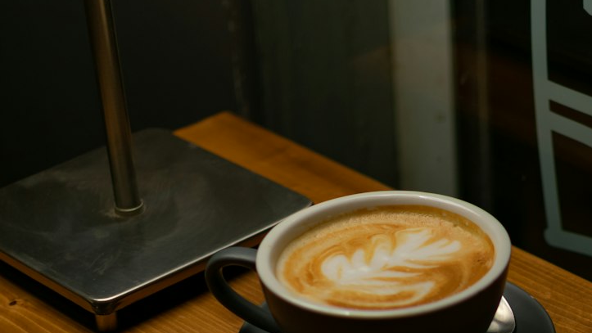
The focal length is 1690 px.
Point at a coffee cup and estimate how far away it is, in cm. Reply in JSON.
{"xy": [375, 282], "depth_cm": 77.0}
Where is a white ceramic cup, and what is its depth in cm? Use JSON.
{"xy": [367, 328], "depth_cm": 73.1}
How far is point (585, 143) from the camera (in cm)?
101.7
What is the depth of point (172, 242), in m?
0.899
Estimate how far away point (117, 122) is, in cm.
89.3
